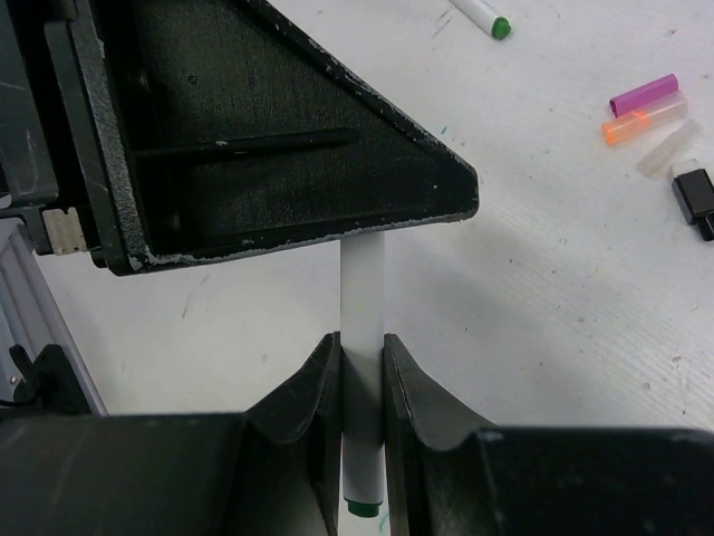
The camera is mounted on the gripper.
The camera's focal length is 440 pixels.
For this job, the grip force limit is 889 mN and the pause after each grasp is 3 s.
Input: Range to the pen seen at 363,290?
Output: roughly 124 mm
Input: Estimate the camera's range to pixel 116,316.
Output: roughly 406 mm
Input: distance camera pixel 598,107
Output: roughly 250 mm
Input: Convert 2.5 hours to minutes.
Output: 2.5 hours is 150 minutes.
Input: Give me the range from the camera to pixel 39,204.
Output: roughly 84 mm
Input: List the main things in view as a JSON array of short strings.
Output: ["black gripper jaws", "white markers with green ends", "black triangular bracket-like part", "pink tube-shaped piece", "translucent orange tube-shaped piece", "clear tube-shaped piece", "small black object", "white surface"]
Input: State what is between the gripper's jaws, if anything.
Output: A white marker with a dark green end
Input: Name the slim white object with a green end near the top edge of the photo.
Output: A marker or pen
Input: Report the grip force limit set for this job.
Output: The grip force limit is 889 mN.
